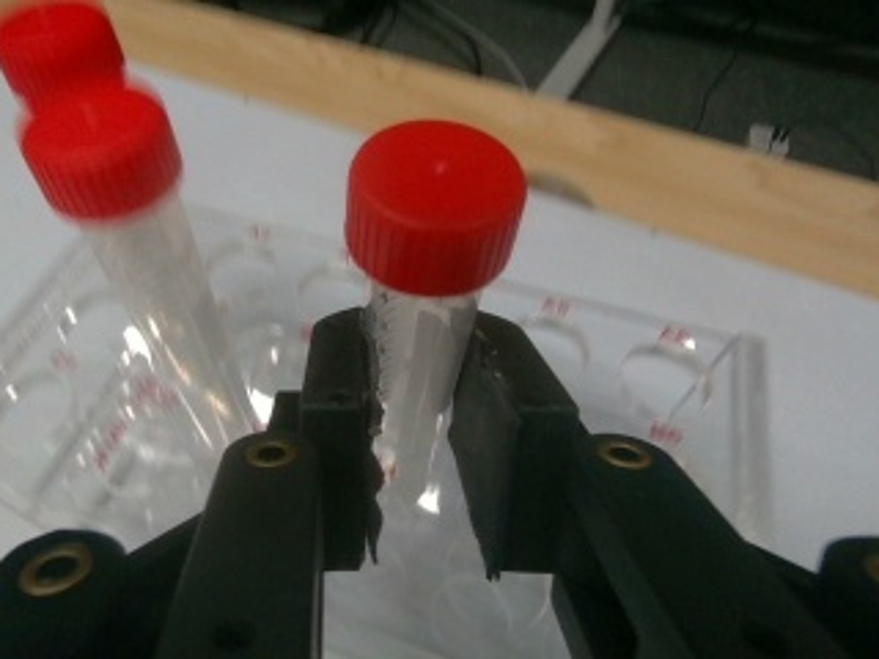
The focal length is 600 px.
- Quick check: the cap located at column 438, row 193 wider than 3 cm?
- no
